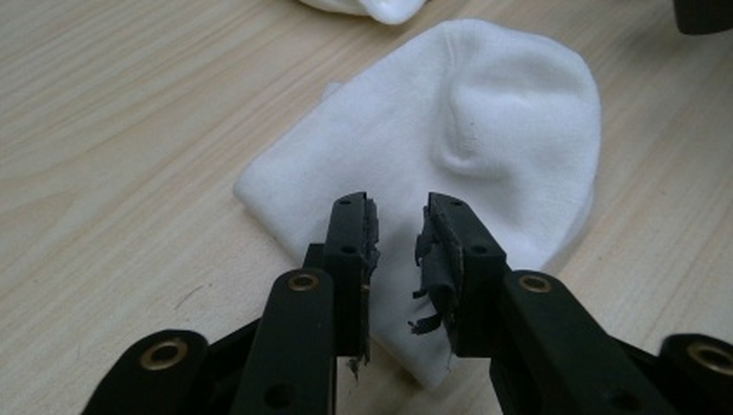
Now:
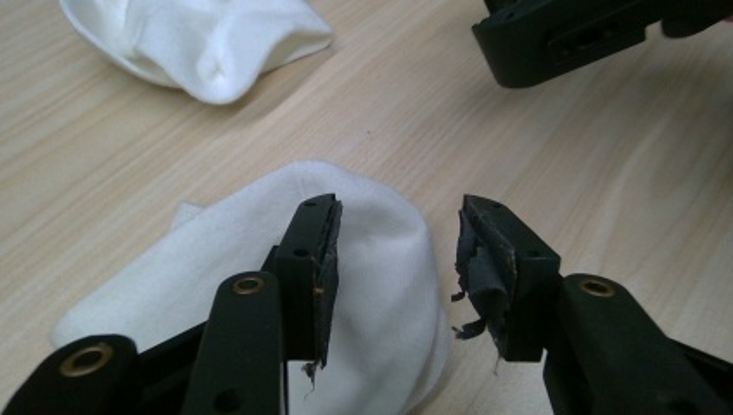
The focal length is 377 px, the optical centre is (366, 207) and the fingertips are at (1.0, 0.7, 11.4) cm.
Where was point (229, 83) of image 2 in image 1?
[395, 7]
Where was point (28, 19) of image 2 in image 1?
out of view
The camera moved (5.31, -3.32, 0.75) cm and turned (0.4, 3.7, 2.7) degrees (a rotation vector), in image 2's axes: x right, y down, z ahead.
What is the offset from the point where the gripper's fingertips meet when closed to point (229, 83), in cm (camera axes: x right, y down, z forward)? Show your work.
Same point in image 1: (395, 7)
Lens distortion: small
Corrected for the turn = (395, 7) rotated by (-0.4, -3.7, -2.7) degrees = (361, 10)
Disparity in x = 361 - 229 = 132 px
Pixels from centre = 361 - 366 = -5 px
Depth = (focal length * move right - pixels from centre * move ahead) / disparity = (377 * 5.31 - (-5) * 0.75) / 132 = (2001.87 - (-3.75)) / 132 = 2005.62 / 132 = 15.2 cm
Right of the camera = (x - centre x) * depth / focal length = (229 - 366) * 15.2 / 377 = -5.5 cm
Down from the camera = (y - centre y) * depth / focal length = (83 - 207) * 15.2 / 377 = -5.0 cm
Offset = (right, down, depth) - fingertips = (-5.5, -5.0, 15.2) - (1.0, 0.7, 11.4) = (-6.5, -5.7, 3.8) cm
Between the fingers? no
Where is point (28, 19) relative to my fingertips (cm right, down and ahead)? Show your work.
Same point in image 1: out of view, so can't triangulate
Depth by eye: about 17.9 cm
Right of the camera: about -16.2 cm
Down from the camera: about -9.0 cm
Offset = (right, down, depth) - fingertips = (-16.2, -9.0, 17.9) - (1.0, 0.7, 11.4) = (-17.2, -9.7, 6.5) cm
Between the fingers? no
